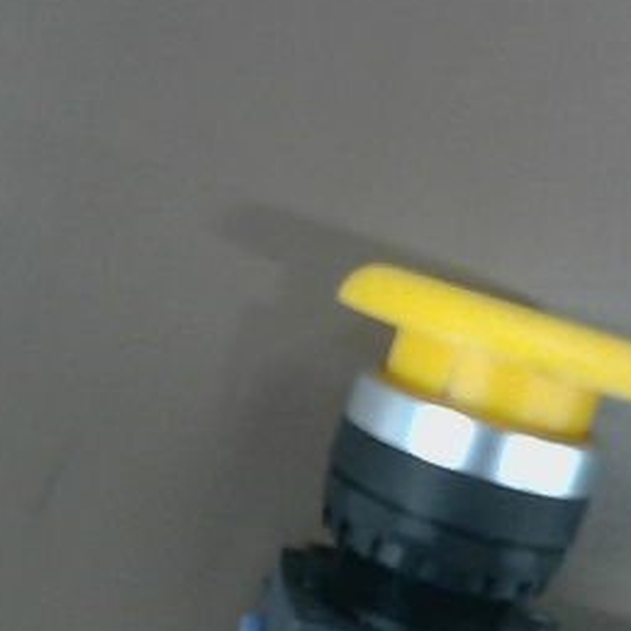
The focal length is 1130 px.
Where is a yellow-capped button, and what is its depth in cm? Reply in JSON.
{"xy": [525, 369], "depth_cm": 11.5}
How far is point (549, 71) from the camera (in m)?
0.142
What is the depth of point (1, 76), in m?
0.137
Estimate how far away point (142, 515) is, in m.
0.147
